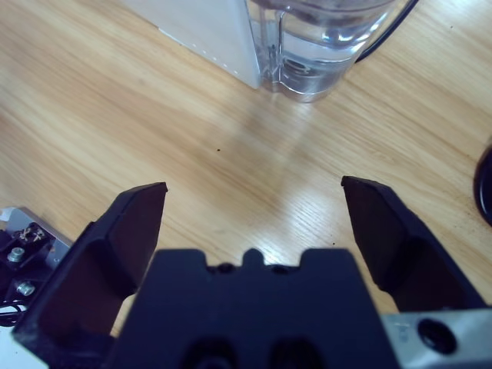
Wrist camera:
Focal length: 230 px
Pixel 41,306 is 0.204 metres above the tabletop.
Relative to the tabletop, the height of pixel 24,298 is 0.039 metres.
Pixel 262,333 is 0.209 metres above the tabletop.
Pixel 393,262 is 0.165 metres above the tabletop.
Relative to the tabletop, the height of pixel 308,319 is 0.206 metres.
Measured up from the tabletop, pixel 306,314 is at 0.205 metres.
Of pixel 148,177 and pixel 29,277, pixel 148,177 is lower.
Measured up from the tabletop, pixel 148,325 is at 0.210 metres.
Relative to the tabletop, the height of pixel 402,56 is 0.000 metres.
